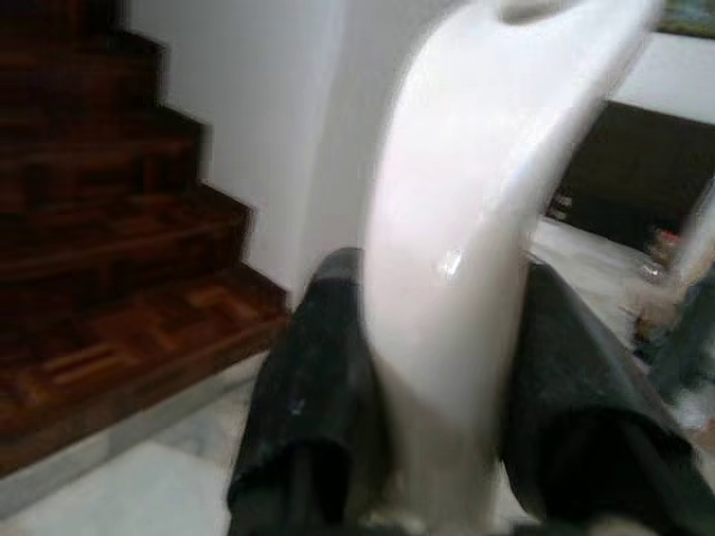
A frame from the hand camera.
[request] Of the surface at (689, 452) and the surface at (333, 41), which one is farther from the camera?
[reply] the surface at (333, 41)
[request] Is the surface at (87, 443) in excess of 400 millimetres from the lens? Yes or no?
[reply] yes
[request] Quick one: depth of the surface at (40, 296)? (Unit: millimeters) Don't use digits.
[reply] nine hundred nine millimetres
